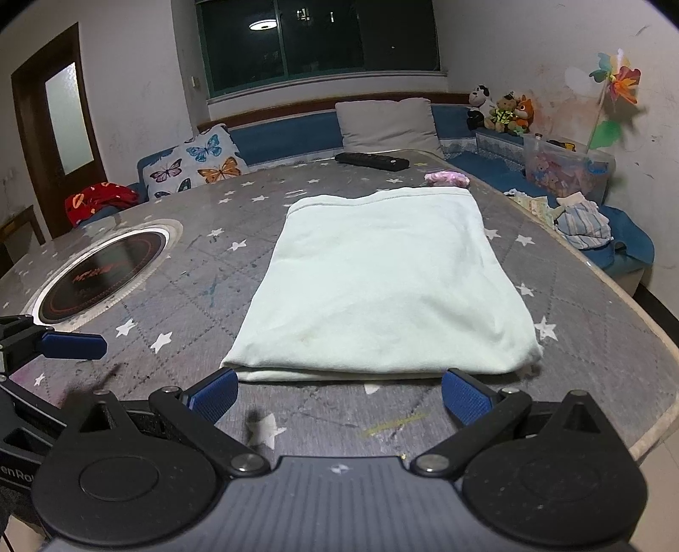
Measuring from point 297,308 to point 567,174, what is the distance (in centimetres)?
137.0

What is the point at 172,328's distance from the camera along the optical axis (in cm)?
23.0

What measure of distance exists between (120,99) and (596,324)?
253.6 centimetres

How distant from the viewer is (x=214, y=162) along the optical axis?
156.2cm

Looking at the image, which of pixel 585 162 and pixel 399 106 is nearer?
pixel 585 162

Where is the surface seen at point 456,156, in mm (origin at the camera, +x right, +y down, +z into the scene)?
(746, -873, 1770)

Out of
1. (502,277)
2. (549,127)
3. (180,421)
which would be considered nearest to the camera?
(180,421)

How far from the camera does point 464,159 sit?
66.75 inches

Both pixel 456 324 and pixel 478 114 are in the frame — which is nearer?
pixel 456 324

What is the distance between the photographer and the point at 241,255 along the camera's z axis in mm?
314

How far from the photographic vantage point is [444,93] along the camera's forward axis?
2019 mm

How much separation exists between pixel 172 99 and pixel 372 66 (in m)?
1.647

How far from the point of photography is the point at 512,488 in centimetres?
4.2

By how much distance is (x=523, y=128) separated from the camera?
4.710 ft

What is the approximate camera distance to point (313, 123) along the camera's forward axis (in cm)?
172.6

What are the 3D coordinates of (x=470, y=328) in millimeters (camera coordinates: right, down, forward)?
(73, 19, 164)

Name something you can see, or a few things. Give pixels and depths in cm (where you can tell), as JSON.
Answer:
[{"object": "butterfly cushion", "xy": [193, 166], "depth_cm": 154.0}, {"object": "grey pillow", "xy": [388, 123], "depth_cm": 164.3}, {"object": "brown door", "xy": [55, 128]}, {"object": "coloured pinwheel", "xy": [618, 81]}, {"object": "grey star-printed table", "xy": [204, 297], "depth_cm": 25.9}]

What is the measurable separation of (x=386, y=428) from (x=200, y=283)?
0.721 ft
